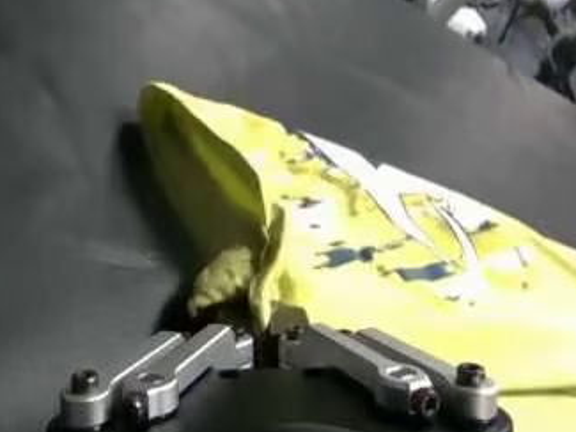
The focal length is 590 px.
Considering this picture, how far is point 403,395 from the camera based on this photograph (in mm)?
160

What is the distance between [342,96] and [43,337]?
27.1 centimetres

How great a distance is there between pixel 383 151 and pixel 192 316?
197 millimetres

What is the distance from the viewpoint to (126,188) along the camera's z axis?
0.778 ft

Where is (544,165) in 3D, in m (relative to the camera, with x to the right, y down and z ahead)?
(0.229, -0.046, 0.540)

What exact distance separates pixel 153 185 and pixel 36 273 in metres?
0.070

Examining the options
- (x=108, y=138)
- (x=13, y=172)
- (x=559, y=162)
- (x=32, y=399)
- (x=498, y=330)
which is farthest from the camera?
(x=559, y=162)

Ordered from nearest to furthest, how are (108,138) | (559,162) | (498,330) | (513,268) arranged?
1. (108,138)
2. (498,330)
3. (513,268)
4. (559,162)

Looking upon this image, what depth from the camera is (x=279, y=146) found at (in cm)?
29.1

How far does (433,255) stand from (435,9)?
1.493 meters

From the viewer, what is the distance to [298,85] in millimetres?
370

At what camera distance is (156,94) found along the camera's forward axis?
25.3cm

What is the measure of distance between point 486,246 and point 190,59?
0.199 m

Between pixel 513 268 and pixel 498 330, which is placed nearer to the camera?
pixel 498 330

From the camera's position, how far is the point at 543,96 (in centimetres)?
66.5

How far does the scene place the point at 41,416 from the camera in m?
0.169

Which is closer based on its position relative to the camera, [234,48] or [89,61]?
[89,61]

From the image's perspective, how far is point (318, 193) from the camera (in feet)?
0.955

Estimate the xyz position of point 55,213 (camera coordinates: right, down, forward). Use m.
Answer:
(-0.086, -0.001, 0.210)

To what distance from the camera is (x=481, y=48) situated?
64.2 centimetres

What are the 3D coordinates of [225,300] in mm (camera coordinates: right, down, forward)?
(-26, 34, 241)

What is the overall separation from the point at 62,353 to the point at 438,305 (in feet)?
0.574

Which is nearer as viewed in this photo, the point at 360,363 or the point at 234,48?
the point at 360,363
